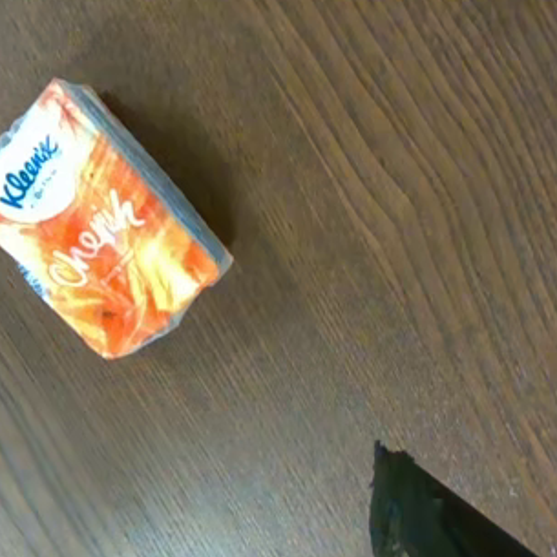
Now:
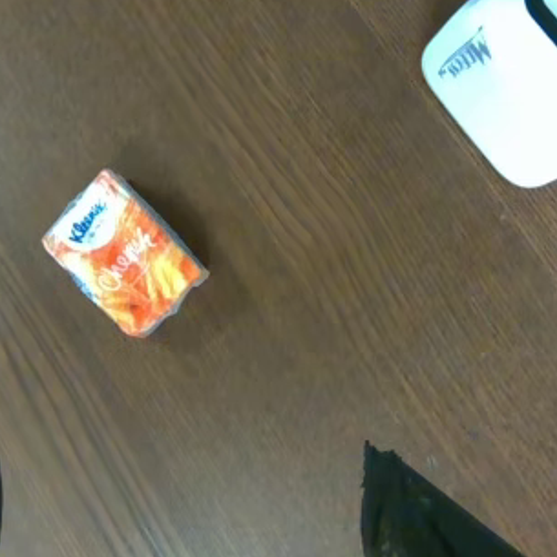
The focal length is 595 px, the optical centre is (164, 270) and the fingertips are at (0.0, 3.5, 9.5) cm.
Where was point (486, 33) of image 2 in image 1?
out of view
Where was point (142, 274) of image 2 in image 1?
[122, 263]
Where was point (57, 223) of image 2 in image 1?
out of view
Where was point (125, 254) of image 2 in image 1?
[93, 230]
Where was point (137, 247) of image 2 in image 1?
[113, 222]
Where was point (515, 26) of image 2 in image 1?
out of view
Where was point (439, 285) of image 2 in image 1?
out of view
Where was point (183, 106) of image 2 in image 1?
out of view
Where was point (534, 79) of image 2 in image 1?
out of view
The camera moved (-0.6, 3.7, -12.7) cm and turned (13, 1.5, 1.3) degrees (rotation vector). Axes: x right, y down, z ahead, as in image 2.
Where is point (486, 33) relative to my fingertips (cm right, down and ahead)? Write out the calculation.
Match in image 1: out of view, so can't triangulate
Depth by eye: about 25.8 cm
Right of the camera: about 14.1 cm
Down from the camera: about -10.4 cm
From the fingertips = (right, down, depth) - fingertips = (14.1, -10.4, 25.8) - (0.0, 3.5, 9.5) = (14.1, -13.9, 16.3) cm
Between the fingers? no
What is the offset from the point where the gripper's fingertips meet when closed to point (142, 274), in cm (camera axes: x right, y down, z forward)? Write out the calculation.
Match in image 1: (122, 263)
Lens distortion: small
Corrected for the turn = (122, 263) rotated by (-13, -1.5, -1.3) degrees = (106, 401)
Shift in y = 401 - 274 = 127 px
Pixels from centre = 401 - 270 = 131 px
Depth = (focal length * move down - pixels from centre * move ahead) / shift = (595 * 3.7 - 131 * (-12.7)) / 127 = (2201.5 - (-1663.7)) / 127 = 3865.2 / 127 = 30.4 cm
Right of the camera = (x - centre x) * depth / focal length = (142 - 164) * 30.4 / 595 = -1.1 cm
Down from the camera = (y - centre y) * depth / focal length = (274 - 270) * 30.4 / 595 = 0.2 cm
From the fingertips = (right, down, depth) - fingertips = (-1.1, 0.2, 30.4) - (0.0, 3.5, 9.5) = (-1.1, -3.3, 20.9) cm
Between the fingers? no
